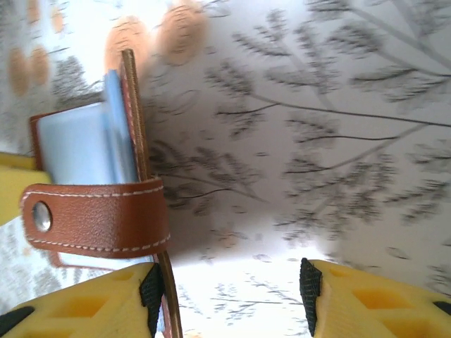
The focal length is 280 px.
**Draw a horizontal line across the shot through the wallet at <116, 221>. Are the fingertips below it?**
yes

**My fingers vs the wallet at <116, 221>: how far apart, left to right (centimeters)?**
3.2 left

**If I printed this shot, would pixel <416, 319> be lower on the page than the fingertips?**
yes

